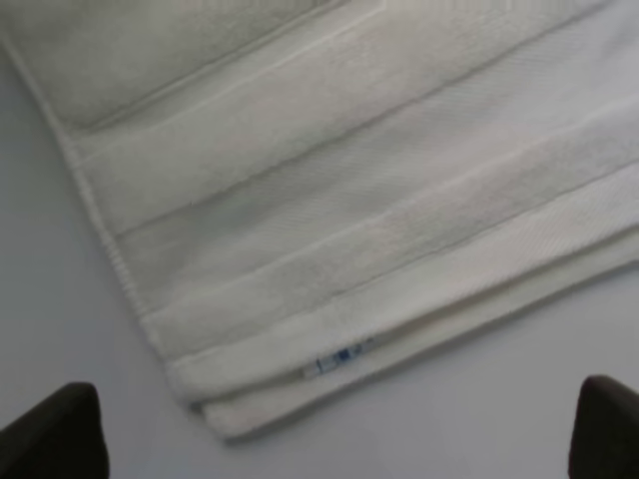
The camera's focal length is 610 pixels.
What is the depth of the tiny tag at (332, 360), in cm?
20.8
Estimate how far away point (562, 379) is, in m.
0.207
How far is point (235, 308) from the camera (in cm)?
20.9
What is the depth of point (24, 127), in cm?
21.1
